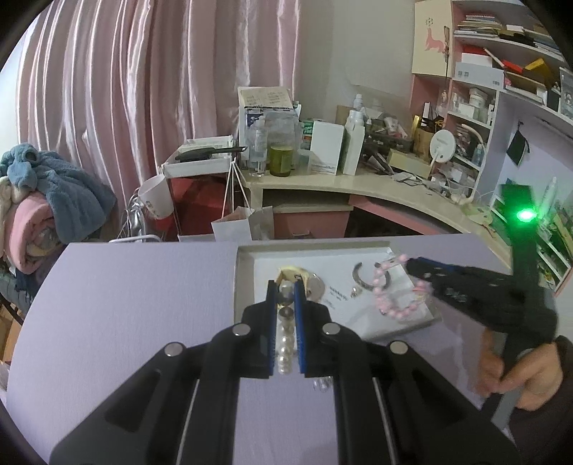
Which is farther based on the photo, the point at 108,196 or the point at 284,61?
the point at 108,196

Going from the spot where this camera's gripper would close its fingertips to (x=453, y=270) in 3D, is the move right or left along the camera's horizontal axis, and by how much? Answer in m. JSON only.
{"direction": "right", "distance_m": 0.175}

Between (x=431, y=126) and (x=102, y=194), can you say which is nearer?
(x=102, y=194)

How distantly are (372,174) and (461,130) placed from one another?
0.599 m

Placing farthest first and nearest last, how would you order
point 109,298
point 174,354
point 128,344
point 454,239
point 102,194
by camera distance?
point 102,194 → point 454,239 → point 109,298 → point 128,344 → point 174,354

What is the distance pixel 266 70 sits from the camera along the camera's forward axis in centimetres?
78.3

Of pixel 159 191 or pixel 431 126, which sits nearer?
pixel 159 191

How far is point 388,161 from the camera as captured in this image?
0.906 meters

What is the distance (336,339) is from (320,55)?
111.9 cm

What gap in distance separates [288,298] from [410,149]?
1220 mm

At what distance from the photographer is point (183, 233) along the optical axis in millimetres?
692

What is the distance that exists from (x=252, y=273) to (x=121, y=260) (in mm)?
267

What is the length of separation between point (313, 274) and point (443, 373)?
10.69 inches

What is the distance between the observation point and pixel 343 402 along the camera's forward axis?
4.1 centimetres

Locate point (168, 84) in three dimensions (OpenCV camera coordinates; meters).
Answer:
(-0.500, -0.641, 0.684)

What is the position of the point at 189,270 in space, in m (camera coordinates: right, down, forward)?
(-0.163, 0.063, 0.344)

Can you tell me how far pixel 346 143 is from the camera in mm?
753

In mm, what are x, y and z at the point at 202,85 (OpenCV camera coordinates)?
(-339, -604, 699)

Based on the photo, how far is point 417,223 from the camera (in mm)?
684

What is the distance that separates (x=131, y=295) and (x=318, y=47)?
1135 millimetres

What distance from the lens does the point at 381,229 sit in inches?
41.64

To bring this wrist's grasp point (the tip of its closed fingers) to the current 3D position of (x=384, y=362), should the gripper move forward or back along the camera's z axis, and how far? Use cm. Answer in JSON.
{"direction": "back", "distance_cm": 7.3}

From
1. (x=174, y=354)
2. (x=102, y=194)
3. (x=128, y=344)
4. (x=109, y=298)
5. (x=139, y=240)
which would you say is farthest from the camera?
(x=102, y=194)

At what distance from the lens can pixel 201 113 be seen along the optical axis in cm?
77.0

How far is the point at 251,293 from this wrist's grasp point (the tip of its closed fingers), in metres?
0.202

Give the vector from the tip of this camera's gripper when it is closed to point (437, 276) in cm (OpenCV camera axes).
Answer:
(12.9, 0.2, 2.2)

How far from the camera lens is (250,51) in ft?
2.287
